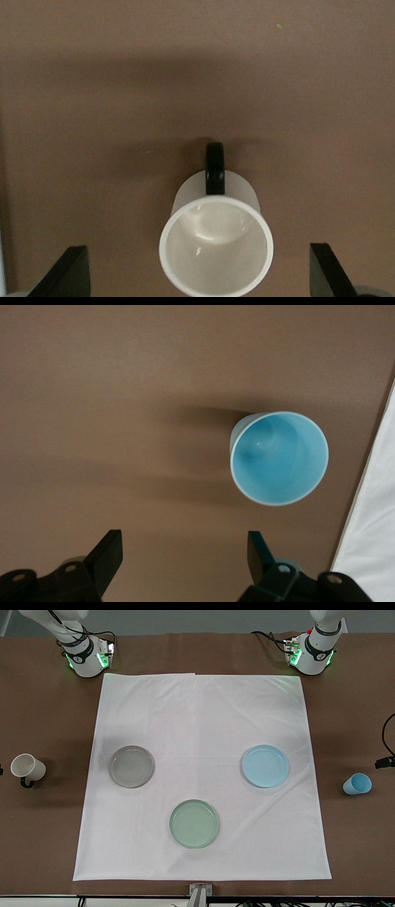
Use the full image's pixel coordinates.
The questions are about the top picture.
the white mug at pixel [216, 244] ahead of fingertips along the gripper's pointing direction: 226 millimeters
